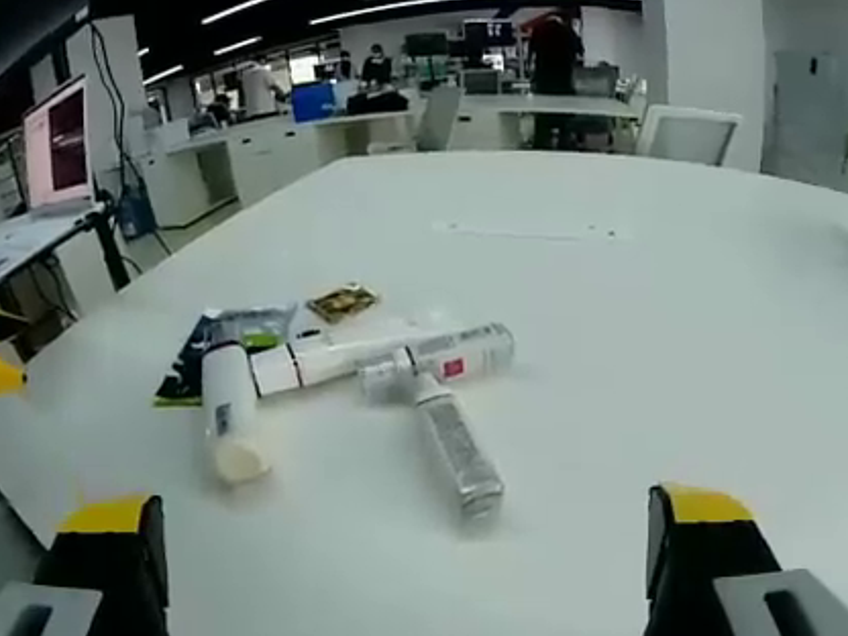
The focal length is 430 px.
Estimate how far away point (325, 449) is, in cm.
28.8
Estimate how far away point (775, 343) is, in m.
0.302
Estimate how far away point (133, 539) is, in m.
0.074
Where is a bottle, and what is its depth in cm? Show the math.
Location: (480, 349)
Opposite edges: (360, 382), (512, 341)
Size in the image = sqrt((512 - 360)^2 + (382 - 341)^2) = 157 px
Real size: about 12.1 cm
Distance = focal length * real size / size in the image = 430 * 12.1 / 157 = 33.1 cm
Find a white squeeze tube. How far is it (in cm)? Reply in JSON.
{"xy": [239, 459], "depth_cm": 25.1}
